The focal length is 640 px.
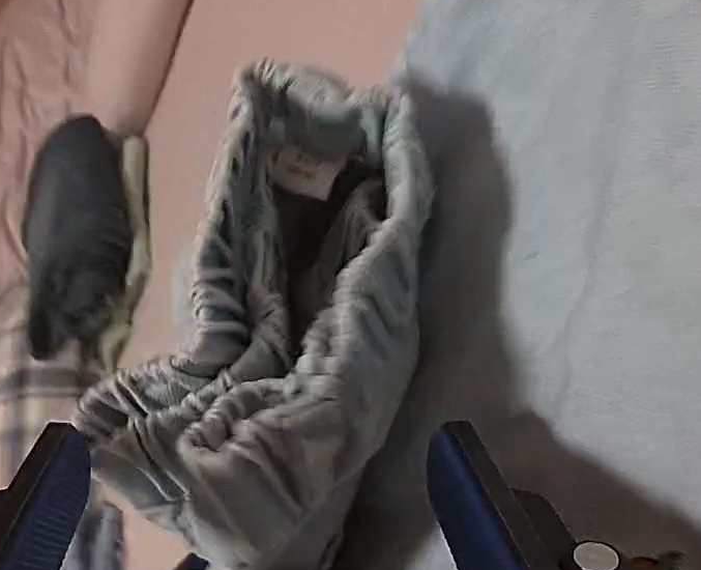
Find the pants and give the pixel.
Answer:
(630, 199)

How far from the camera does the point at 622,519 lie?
0.10m

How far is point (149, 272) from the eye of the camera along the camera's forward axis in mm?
505

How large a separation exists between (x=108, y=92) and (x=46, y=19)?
0.47 meters

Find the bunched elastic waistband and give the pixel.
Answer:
[298, 282]

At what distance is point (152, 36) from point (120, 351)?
294mm

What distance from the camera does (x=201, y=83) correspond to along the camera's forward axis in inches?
16.05

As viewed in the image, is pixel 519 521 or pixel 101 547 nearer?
pixel 519 521

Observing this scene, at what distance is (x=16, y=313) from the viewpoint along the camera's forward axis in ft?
2.39

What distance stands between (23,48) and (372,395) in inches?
38.77

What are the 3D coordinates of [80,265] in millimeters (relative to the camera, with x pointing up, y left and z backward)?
(15, 222, -495)

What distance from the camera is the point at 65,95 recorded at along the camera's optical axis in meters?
0.79

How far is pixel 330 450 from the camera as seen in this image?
123 mm

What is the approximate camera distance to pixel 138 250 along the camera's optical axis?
0.51 m

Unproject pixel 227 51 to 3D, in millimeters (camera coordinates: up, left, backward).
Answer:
(141, 72, -362)

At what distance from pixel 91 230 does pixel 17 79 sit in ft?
1.78

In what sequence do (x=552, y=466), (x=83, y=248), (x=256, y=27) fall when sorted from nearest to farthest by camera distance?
(x=552, y=466) → (x=256, y=27) → (x=83, y=248)

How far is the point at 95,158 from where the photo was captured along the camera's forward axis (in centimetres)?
53.0

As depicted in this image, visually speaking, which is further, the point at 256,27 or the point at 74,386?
the point at 74,386
